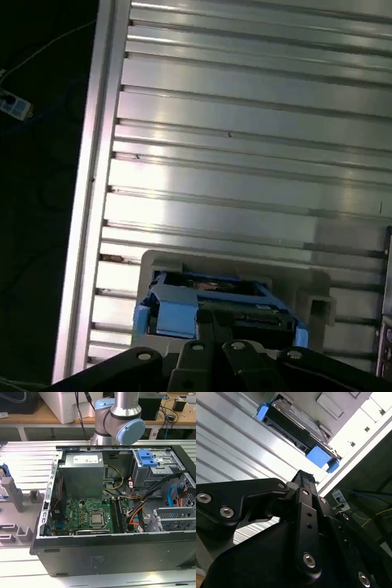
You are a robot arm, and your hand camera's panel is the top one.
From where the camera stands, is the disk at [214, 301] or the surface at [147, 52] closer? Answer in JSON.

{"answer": "disk at [214, 301]"}

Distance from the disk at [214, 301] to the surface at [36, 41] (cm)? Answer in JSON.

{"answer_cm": 132.5}

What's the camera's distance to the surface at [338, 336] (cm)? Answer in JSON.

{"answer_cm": 37.1}

